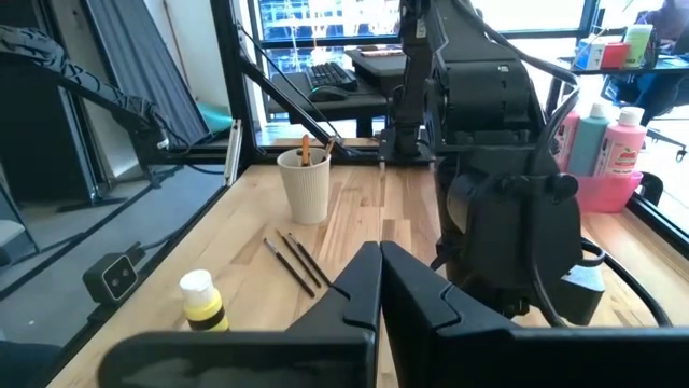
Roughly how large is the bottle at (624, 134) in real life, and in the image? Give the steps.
True size ≈ 10.2 cm
Edge pixels: (611, 176), (633, 108)
Size in the image = sqrt((633 - 611)^2 + (176 - 108)^2) = 71 px
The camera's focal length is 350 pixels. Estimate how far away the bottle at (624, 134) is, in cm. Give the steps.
Depth = focal length * true size / size in the image = 350 * 10.2 / 71 = 50.3 cm
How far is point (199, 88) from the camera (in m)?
3.503
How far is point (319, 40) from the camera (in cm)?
350.8
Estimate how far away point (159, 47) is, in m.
2.901
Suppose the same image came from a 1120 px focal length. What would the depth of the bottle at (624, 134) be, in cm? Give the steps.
Depth = focal length * true size / size in the image = 1120 * 10.2 / 71 = 160.9 cm
